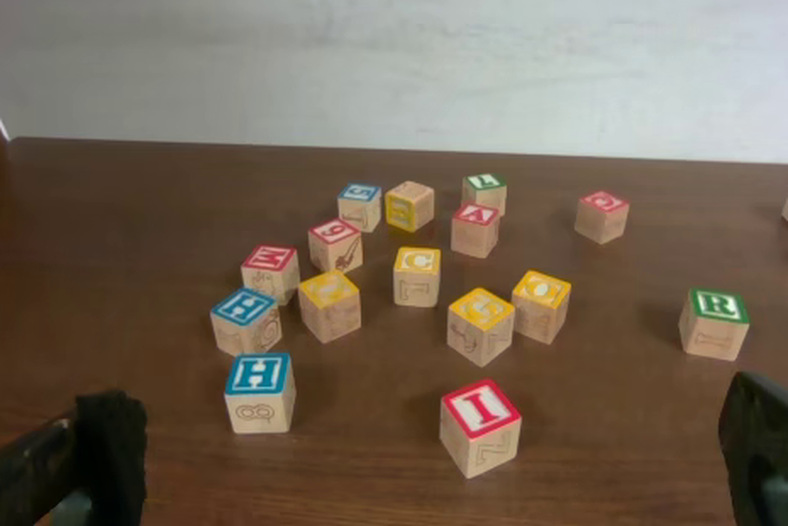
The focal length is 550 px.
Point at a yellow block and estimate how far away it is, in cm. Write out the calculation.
Pixel: (480, 307)
Edge pixels: (461, 297), (501, 320)
Apparent size = √((501 − 461)² + (320 − 297)²) = 46 px
Physical size ≈ 2.9 cm
Depth = focal length × physical size / apparent size = 550 × 2.9 / 46 = 34.7 cm
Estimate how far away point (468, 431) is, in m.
0.264
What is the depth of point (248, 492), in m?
0.266
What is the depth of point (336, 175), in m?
0.581
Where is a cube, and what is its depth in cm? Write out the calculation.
Pixel: (258, 392)
Edge pixels: (260, 355), (260, 431)
Apparent size = 431 − 355 = 76 px
Physical size ≈ 4.1 cm
Depth = focal length × physical size / apparent size = 550 × 4.1 / 76 = 29.7 cm
